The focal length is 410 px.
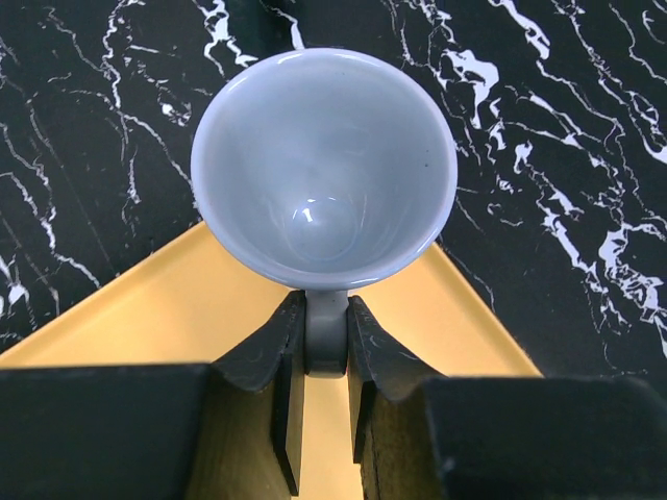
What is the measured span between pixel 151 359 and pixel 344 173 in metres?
0.137

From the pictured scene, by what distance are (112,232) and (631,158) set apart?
31.8 centimetres

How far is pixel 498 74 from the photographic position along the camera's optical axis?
26.3 cm

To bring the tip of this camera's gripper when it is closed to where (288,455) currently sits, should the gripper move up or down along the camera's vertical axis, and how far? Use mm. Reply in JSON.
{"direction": "down", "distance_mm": 22}

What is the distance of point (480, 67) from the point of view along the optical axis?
0.263m

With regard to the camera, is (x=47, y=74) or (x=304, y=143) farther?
(x=47, y=74)

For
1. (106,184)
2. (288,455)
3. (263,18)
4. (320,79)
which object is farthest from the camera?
(263,18)

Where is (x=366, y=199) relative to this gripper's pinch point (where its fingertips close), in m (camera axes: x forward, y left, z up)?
(0.021, -0.015, 0.042)

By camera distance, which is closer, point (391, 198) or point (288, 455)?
point (288, 455)

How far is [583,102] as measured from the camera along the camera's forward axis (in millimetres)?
263

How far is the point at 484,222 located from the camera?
24.0cm

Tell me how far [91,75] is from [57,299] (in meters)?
0.135

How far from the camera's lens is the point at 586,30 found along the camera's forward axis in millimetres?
276

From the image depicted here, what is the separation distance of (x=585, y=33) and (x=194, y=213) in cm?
28.5

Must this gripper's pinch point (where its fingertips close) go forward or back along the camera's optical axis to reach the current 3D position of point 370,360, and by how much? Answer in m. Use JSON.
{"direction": "back", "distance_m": 0.062}

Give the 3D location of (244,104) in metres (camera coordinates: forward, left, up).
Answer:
(0.139, 0.031, 0.051)

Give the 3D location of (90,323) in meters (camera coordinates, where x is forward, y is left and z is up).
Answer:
(0.209, 0.127, -0.036)

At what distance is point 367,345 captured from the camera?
96 millimetres

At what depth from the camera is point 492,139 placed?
25.3 centimetres

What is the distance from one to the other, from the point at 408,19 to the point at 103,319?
0.855 feet

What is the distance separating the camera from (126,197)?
22.9cm

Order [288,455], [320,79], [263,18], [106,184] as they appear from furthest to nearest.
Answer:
[263,18], [106,184], [320,79], [288,455]

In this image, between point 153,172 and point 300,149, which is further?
point 153,172

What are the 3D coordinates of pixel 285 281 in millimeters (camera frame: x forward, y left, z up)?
(120, 15, -8)

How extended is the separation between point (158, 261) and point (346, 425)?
130mm

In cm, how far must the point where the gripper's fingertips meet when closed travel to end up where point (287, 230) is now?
4.2

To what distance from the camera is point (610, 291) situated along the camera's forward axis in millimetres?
237
